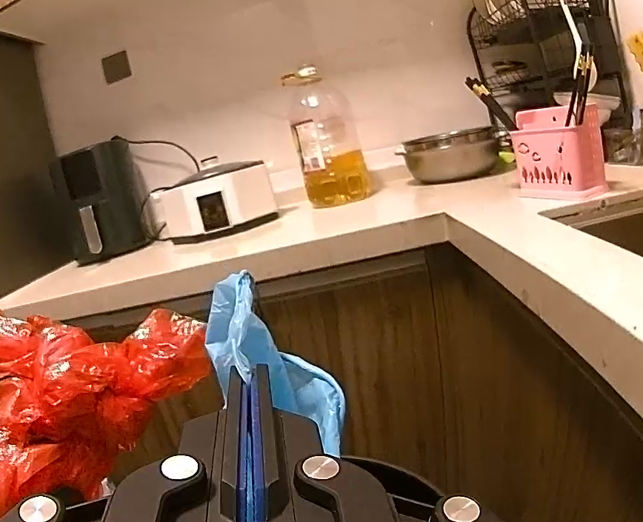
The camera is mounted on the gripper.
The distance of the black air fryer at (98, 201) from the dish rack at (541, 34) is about 1154 millimeters.
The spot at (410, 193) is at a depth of 994 millimeters.
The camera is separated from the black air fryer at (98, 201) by 1014 millimeters.
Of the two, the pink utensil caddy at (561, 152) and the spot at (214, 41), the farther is the spot at (214, 41).
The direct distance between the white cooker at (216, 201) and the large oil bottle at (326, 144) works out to 285 millimeters.
